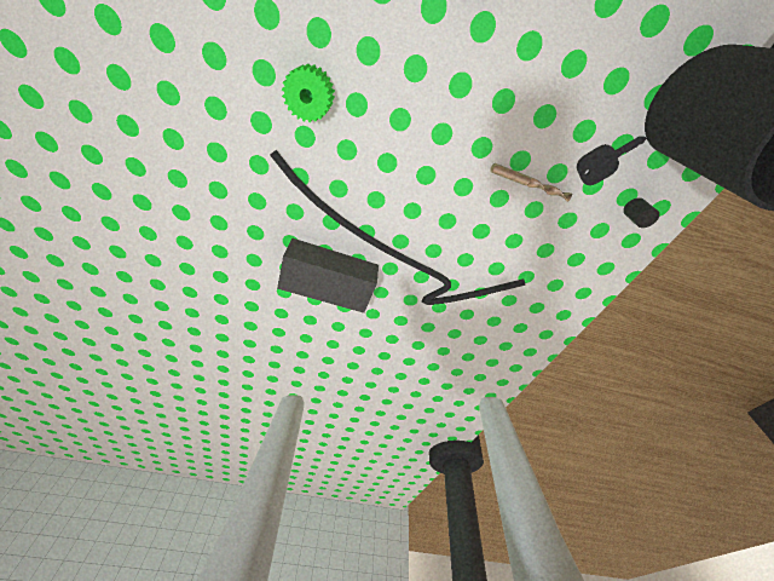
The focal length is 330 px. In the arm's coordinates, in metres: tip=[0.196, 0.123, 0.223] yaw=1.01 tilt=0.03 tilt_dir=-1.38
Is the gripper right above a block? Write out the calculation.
Block: pixel (328, 275)
Spot straight below the gripper: (398, 178)
Error right in the picture ~ -0.062 m
Error up in the picture ~ -0.077 m
Picture right, in the arm's axes = (cos(yaw), sin(yaw)) = (cos(1.01), sin(1.01)) = (0.532, 0.847)
Picture up, in the arm's axes = (-sin(yaw), cos(yaw)) = (-0.847, 0.532)
Move = error right * picture right + error up * picture up = -0.062 * (0.532, 0.847) + (-0.077) * (-0.847, 0.532) = (0.032, -0.093) m
Target = tip + move = (0.196, 0.123) + (0.032, -0.093) = (0.228, 0.030) m
Distance to move = sqrt(0.032**2 + (-0.093)**2) = 0.098 m
Lined up (within 0.02 m)? 0.098 >= 0.02, so no
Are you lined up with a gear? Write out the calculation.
Gear: pixel (300, 96)
Spot straight below the gripper: (398, 178)
Error right in the picture ~ -0.066 m
Error up in the picture ~ 0.061 m
Picture right, in the arm's axes = (cos(yaw), sin(yaw)) = (cos(1.01), sin(1.01)) = (0.532, 0.847)
Picture up, in the arm's axes = (-sin(yaw), cos(yaw)) = (-0.847, 0.532)
Move = error right * picture right + error up * picture up = -0.066 * (0.532, 0.847) + 0.061 * (-0.847, 0.532) = (-0.087, -0.023) m
Target = tip + move = (0.196, 0.123) + (-0.087, -0.023) = (0.109, 0.100) m
Distance to move = sqrt((-0.087)**2 + (-0.023)**2) = 0.090 m
Lined up (within 0.02 m)? 0.090 >= 0.02, so no
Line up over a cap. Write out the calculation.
Cap: pixel (641, 212)
Spot straight below the gripper: (398, 178)
Error right in the picture ~ 0.191 m
Error up in the picture ~ -0.018 m
Picture right, in the arm's axes = (cos(yaw), sin(yaw)) = (cos(1.01), sin(1.01)) = (0.532, 0.847)
Picture up, in the arm's axes = (-sin(yaw), cos(yaw)) = (-0.847, 0.532)
Move = error right * picture right + error up * picture up = 0.191 * (0.532, 0.847) + (-0.018) * (-0.847, 0.532) = (0.117, 0.152) m
Target = tip + move = (0.196, 0.123) + (0.117, 0.152) = (0.313, 0.275) m
Distance to move = sqrt(0.117**2 + 0.152**2) = 0.192 m
Lined up already (within 0.02 m)? 0.192 >= 0.02, so no
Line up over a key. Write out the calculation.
Key: pixel (604, 161)
Spot straight below the gripper: (398, 178)
Error right in the picture ~ 0.156 m
Error up in the picture ~ 0.015 m
Picture right, in the arm's axes = (cos(yaw), sin(yaw)) = (cos(1.01), sin(1.01)) = (0.532, 0.847)
Picture up, in the arm's axes = (-sin(yaw), cos(yaw)) = (-0.847, 0.532)
Move = error right * picture right + error up * picture up = 0.156 * (0.532, 0.847) + 0.015 * (-0.847, 0.532) = (0.070, 0.140) m
Target = tip + move = (0.196, 0.123) + (0.070, 0.140) = (0.266, 0.263) m
Distance to move = sqrt(0.070**2 + 0.140**2) = 0.157 m
Lined up already (within 0.02 m)? 0.157 >= 0.02, so no
